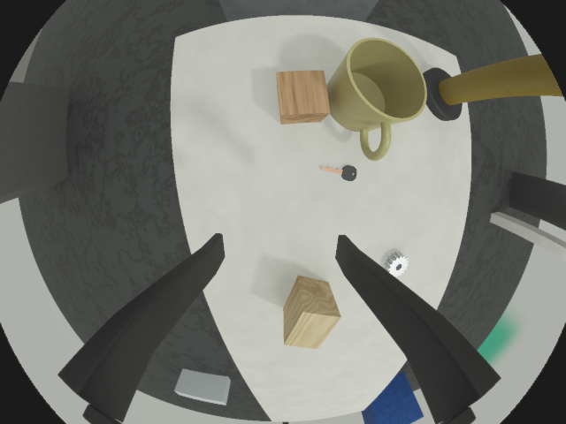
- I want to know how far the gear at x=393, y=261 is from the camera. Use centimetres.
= 24.5
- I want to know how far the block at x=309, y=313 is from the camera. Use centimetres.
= 19.3
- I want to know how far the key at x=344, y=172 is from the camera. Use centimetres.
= 22.3
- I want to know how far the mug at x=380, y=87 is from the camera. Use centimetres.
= 18.6
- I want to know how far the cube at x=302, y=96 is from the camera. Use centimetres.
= 15.8
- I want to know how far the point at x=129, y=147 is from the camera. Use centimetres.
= 76.7
